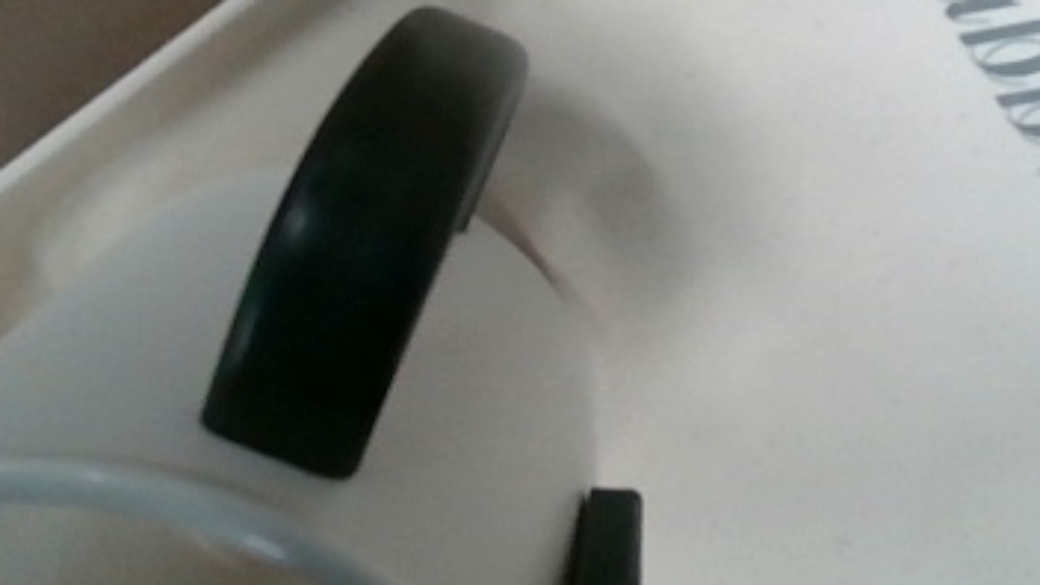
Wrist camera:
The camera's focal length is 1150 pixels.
**Question:** How wide is the black handle near (391,178), so I know how far to open the claw?
**Answer:** 1.5 centimetres

**Question:** Work out how long the black handle near (391,178) is.
**Answer:** 4.7 centimetres

**Question:** What is the depth value of the black handle near (391,178)?
**Answer:** 10.4 centimetres

